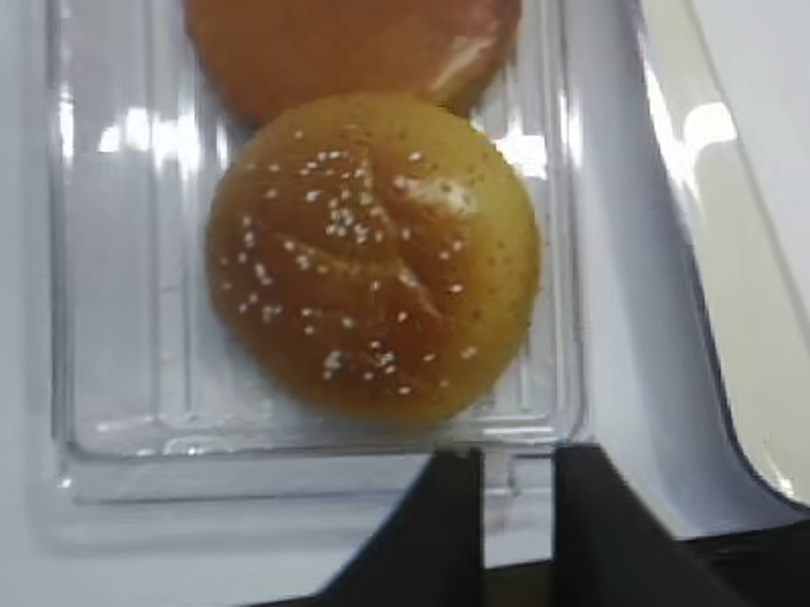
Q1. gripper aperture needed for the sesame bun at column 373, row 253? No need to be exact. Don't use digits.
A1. nine centimetres

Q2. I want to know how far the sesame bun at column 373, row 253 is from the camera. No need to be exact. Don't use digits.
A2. twenty-five centimetres

